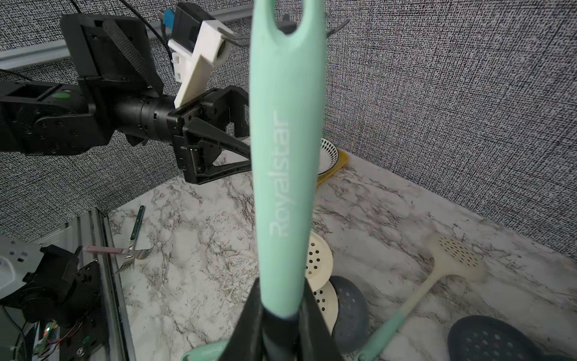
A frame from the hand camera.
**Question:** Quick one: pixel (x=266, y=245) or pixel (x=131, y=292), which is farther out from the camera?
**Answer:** pixel (x=131, y=292)

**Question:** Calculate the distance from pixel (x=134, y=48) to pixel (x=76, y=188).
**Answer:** about 64.6 cm

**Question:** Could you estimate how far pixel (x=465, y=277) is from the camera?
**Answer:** about 37.7 cm

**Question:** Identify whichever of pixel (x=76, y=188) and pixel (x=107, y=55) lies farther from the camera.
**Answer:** pixel (x=76, y=188)

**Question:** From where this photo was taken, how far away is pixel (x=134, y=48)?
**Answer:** about 19.5 cm

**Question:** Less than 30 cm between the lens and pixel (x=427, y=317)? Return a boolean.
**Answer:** false

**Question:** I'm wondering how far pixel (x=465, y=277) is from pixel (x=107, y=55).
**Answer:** about 61.8 cm

